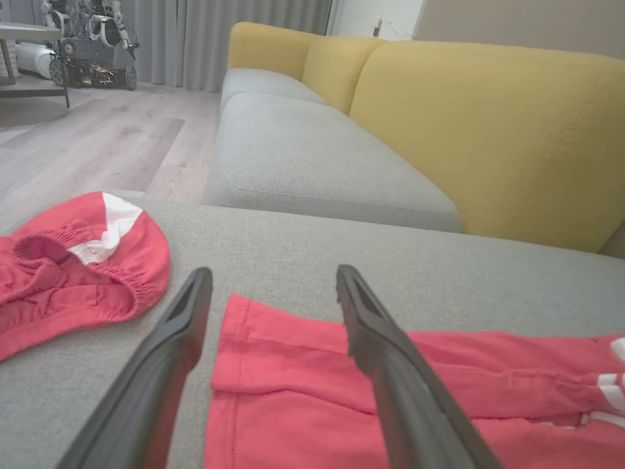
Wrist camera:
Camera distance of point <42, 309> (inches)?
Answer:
7.9
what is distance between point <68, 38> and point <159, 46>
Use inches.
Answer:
35.1
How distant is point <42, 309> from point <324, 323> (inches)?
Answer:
8.2
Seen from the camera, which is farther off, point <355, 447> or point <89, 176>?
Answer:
point <89, 176>
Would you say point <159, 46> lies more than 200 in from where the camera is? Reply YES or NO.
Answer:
NO
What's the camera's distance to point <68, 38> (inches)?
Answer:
92.8
